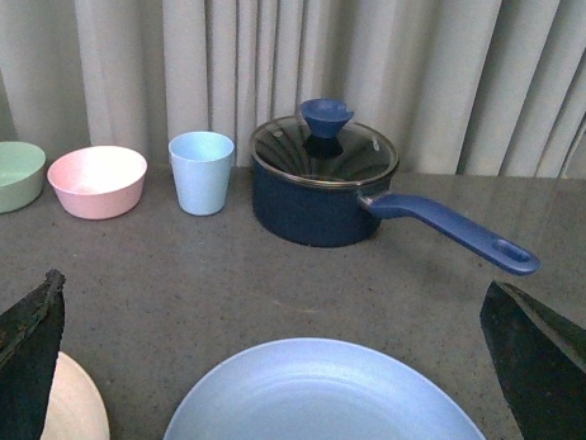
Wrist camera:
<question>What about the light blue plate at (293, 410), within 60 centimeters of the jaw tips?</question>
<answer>yep</answer>
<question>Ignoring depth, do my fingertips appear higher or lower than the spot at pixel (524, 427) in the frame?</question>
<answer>higher</answer>
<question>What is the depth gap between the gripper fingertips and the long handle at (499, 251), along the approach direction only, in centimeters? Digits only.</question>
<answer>25.1</answer>
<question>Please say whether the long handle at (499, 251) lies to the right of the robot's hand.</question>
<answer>yep</answer>
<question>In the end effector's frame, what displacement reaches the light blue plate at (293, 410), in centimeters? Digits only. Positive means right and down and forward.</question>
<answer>[4.1, 26.5, 16.4]</answer>
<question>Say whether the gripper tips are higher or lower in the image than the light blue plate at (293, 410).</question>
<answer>higher</answer>
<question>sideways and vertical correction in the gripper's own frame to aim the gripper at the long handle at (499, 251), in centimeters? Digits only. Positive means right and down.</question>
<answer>[21.2, 18.4]</answer>
